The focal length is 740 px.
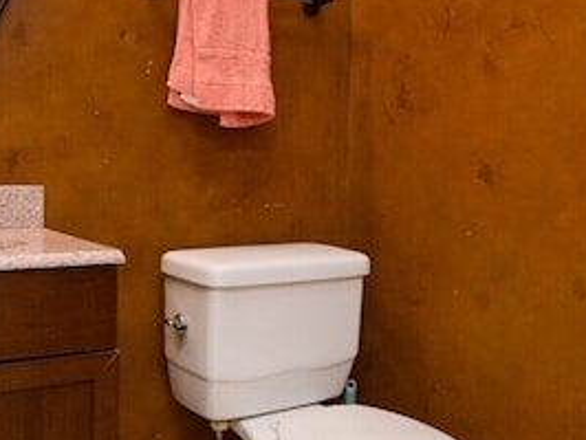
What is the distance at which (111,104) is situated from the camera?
1740 mm

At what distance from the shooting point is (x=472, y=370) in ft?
5.92

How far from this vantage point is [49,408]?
4.28 feet

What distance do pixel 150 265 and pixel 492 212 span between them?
2.69ft

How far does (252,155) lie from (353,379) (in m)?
0.69

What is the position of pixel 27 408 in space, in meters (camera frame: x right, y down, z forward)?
(-0.45, 0.31, 1.28)

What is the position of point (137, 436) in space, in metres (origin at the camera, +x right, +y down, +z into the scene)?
(-0.38, 0.52, 1.87)

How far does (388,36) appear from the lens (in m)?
1.97

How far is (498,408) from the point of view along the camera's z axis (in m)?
1.75

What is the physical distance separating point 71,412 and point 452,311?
93 cm

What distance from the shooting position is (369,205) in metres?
2.08

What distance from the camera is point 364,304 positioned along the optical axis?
2097 millimetres

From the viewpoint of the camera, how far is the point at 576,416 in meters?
1.60

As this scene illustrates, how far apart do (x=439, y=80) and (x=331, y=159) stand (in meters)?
0.43

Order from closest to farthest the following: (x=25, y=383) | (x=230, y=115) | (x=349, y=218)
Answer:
(x=25, y=383), (x=230, y=115), (x=349, y=218)

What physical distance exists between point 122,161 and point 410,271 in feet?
2.57

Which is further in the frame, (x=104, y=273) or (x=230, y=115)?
(x=230, y=115)

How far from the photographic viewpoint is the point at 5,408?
126 centimetres

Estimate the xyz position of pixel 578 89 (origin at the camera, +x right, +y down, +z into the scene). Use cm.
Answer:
(58, -27, 153)

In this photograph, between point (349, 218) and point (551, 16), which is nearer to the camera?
point (551, 16)

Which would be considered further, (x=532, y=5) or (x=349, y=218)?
(x=349, y=218)

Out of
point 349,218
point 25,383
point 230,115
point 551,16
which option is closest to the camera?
point 25,383

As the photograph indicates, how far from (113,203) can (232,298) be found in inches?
14.9
